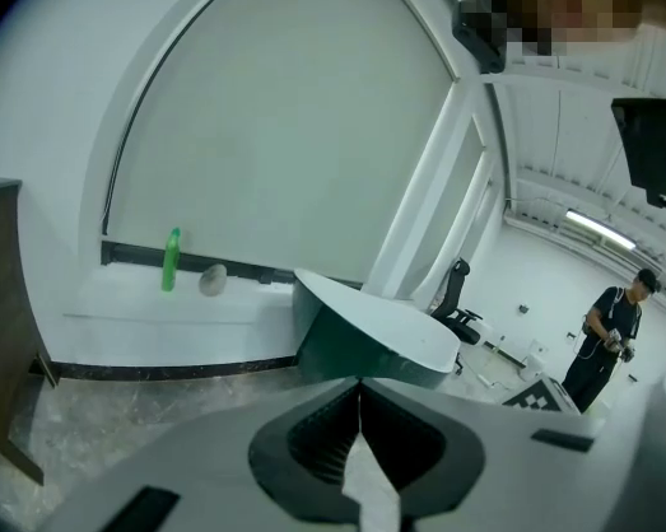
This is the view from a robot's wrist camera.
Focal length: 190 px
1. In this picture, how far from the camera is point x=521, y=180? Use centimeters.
199.6 cm.
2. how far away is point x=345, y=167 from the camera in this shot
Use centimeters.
102.1 cm.
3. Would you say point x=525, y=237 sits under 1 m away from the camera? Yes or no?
No.
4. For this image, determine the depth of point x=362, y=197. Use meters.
1.168 m.
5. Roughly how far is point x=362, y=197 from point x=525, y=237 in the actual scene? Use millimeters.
4078 mm.
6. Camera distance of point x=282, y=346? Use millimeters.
1011 mm.
